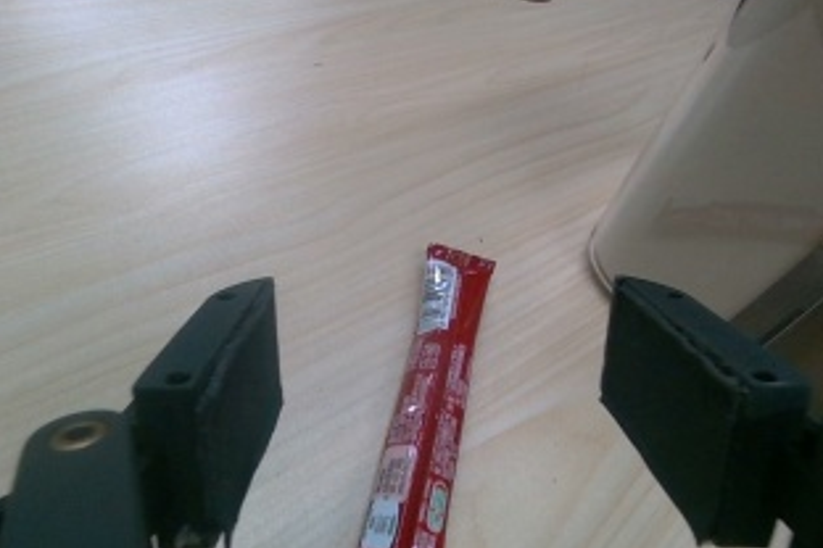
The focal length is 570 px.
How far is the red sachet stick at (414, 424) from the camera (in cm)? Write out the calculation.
Physical size ~ 2.1 cm
Edge pixels: (390, 420), (460, 432)
Apparent size = sqrt((460 - 390)**2 + (432 - 420)**2) = 71 px
Depth = focal length * physical size / apparent size = 570 * 2.1 / 71 = 16.9 cm
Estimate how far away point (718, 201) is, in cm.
18.4
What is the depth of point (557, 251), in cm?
24.8
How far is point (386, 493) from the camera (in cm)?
15.3
